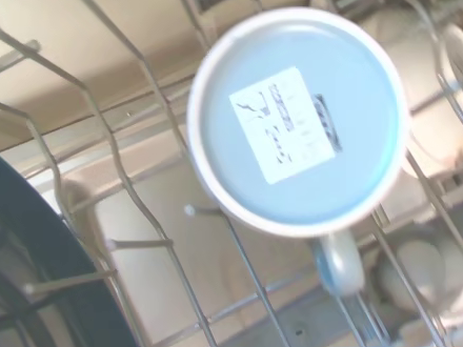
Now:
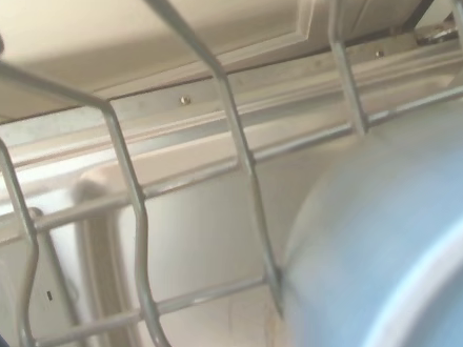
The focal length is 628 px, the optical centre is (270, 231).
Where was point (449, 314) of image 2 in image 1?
[217, 88]
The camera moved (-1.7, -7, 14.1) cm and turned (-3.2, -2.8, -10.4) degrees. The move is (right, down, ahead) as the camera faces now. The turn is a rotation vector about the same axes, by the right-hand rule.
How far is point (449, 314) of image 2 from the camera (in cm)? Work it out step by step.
In image 1: (217, 88)
Lens distortion: small
Without the rotation = (217, 88) rotated by (3.2, 2.8, 10.4) degrees = (277, 47)
Shift in y = 47 - 314 = -267 px
Pixels from centre = 47 - 231 = -184 px
Depth = (focal length * move down - pixels from centre * move ahead) / shift = (628 * (-7) - (-184) * 14.1) / (-267) = (-4396 - (-2594.4)) / (-267) = -1801.6 / (-267) = 6.7 cm
